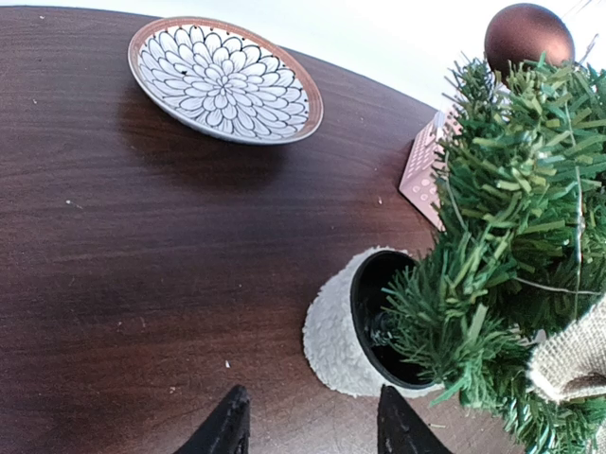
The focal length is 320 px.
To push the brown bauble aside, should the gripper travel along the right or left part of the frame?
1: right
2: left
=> 1
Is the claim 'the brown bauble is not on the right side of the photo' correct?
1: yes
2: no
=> 2
